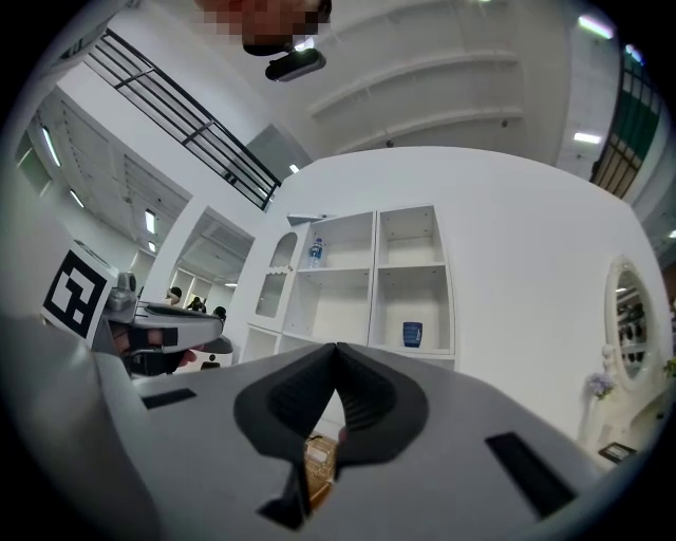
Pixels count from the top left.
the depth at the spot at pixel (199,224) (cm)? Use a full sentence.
The picture puts the spot at pixel (199,224) at a depth of 198.5 centimetres.

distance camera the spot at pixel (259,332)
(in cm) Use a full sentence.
The camera sees the spot at pixel (259,332) at a depth of 83.2 centimetres.

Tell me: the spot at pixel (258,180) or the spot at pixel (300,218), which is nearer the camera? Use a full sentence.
Between the spot at pixel (300,218) and the spot at pixel (258,180), the nearer to the camera turns out to be the spot at pixel (300,218).

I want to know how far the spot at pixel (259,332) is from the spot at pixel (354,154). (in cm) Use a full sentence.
The straight-line distance between the spot at pixel (259,332) and the spot at pixel (354,154) is 203.8 centimetres.

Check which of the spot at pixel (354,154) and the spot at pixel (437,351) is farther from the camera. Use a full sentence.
Between the spot at pixel (354,154) and the spot at pixel (437,351), the one lying at greater depth is the spot at pixel (354,154).

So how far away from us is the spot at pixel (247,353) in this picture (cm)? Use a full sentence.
From the lens, the spot at pixel (247,353) is about 74.5 centimetres away.

